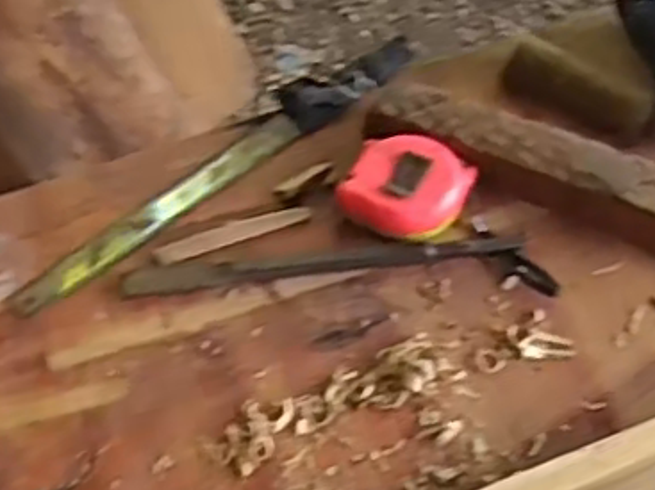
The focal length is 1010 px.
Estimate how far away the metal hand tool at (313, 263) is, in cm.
59.0
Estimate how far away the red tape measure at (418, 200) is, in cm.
61.2
